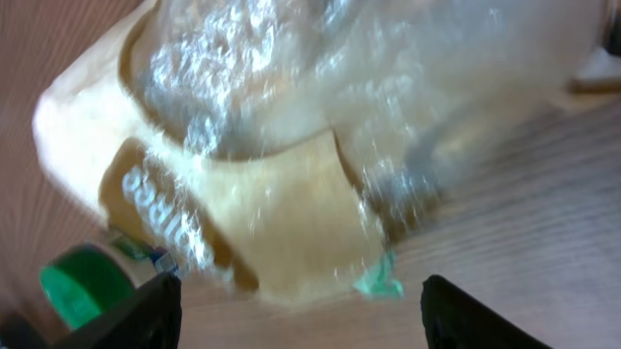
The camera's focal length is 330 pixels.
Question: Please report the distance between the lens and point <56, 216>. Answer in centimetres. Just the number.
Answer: 37.0

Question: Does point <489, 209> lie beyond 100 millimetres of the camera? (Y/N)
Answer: Y

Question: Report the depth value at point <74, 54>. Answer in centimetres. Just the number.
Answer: 23.3

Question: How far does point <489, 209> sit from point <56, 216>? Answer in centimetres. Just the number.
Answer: 43.3

